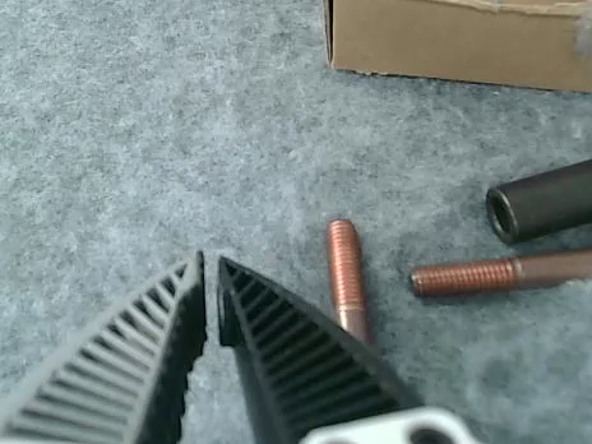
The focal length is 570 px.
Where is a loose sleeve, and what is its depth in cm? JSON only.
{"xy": [558, 198], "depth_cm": 15.7}
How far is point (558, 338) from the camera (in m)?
0.153
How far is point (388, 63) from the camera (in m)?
0.191
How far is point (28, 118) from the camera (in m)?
0.218
